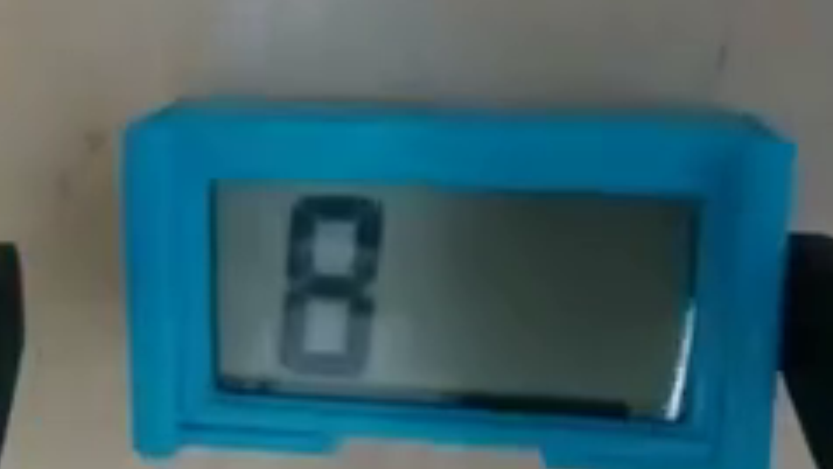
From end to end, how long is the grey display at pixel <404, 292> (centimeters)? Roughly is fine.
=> 5 centimeters
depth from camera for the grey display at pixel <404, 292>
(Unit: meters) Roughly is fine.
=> 0.12 meters
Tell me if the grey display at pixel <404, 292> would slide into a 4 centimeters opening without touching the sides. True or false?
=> true
